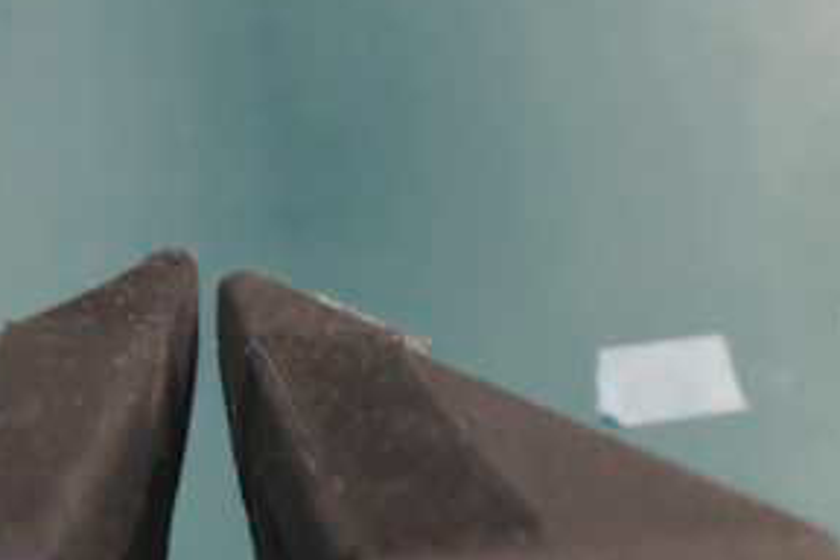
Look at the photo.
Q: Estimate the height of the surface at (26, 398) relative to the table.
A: 0.184 metres.
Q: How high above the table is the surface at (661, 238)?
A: 0.000 metres.
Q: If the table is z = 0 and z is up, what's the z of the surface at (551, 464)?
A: 0.191 metres.
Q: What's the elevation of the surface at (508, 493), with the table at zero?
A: 0.194 metres.
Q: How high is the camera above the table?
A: 0.257 metres.
